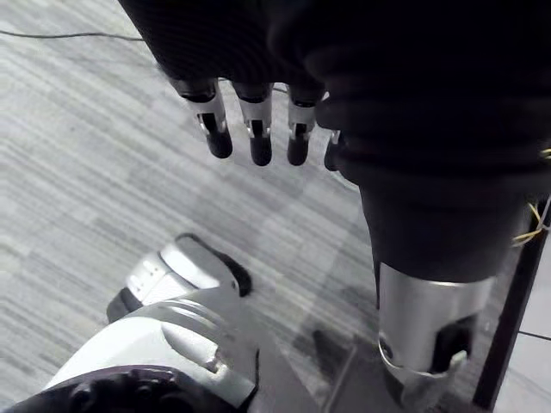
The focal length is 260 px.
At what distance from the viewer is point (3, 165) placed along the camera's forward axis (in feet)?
1.786

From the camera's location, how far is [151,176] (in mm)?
593

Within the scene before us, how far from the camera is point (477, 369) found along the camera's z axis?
64.4 centimetres

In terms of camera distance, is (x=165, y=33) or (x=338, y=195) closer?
(x=165, y=33)

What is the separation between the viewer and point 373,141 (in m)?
0.067

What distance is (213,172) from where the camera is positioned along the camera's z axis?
0.618 m

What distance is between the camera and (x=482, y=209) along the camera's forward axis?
0.063m

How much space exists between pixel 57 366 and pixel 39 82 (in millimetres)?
612

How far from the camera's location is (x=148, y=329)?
0.159m

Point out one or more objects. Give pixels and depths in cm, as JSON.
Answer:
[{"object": "floor", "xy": [85, 130], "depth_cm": 58.6}]

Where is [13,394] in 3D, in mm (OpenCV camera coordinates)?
(-517, 344, 480)

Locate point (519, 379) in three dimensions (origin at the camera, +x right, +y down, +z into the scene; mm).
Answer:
(527, 371, 579)

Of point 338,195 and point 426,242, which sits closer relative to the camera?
point 426,242

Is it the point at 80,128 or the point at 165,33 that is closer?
the point at 165,33

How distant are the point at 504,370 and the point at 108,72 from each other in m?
1.172

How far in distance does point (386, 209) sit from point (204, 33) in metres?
0.074

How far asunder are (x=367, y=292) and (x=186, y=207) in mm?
469

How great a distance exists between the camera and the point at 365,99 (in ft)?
0.201
